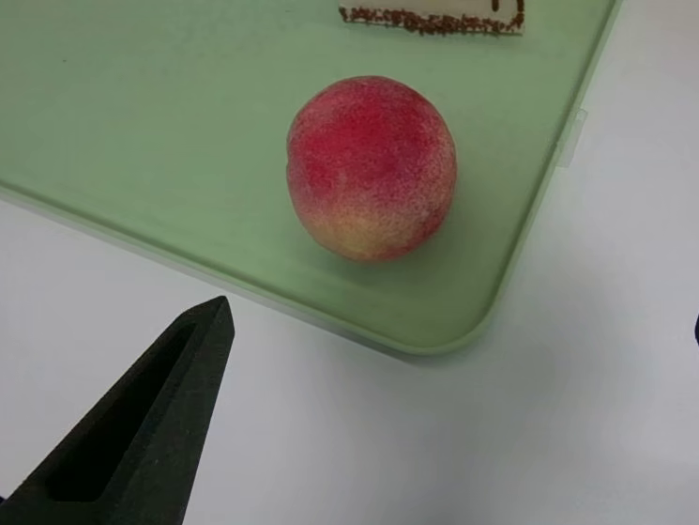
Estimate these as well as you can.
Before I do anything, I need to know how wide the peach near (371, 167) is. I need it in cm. about 6.9 centimetres
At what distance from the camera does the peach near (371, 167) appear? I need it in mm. about 228 millimetres
